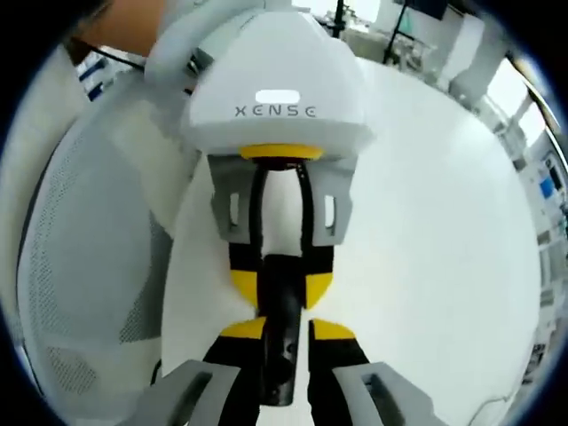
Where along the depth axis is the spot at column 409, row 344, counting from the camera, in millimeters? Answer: roughly 147 millimeters
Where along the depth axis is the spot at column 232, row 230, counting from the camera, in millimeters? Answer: roughly 123 millimeters
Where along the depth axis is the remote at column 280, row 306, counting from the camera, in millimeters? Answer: roughly 152 millimeters
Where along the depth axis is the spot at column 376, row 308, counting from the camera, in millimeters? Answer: roughly 164 millimeters
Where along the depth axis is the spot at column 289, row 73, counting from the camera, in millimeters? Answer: roughly 36 millimeters
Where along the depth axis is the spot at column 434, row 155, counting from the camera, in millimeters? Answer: roughly 244 millimeters
